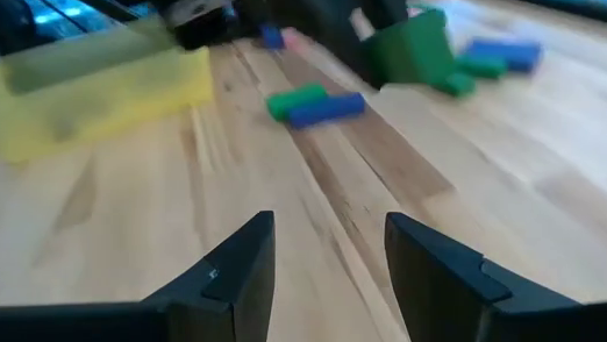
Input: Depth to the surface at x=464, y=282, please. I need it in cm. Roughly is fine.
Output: 7
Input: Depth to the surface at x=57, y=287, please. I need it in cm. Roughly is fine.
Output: 25
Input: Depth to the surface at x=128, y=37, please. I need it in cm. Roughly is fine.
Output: 53
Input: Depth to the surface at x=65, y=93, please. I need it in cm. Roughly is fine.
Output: 39
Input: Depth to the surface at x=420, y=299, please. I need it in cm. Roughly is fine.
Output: 8
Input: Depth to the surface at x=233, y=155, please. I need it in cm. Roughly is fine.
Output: 35
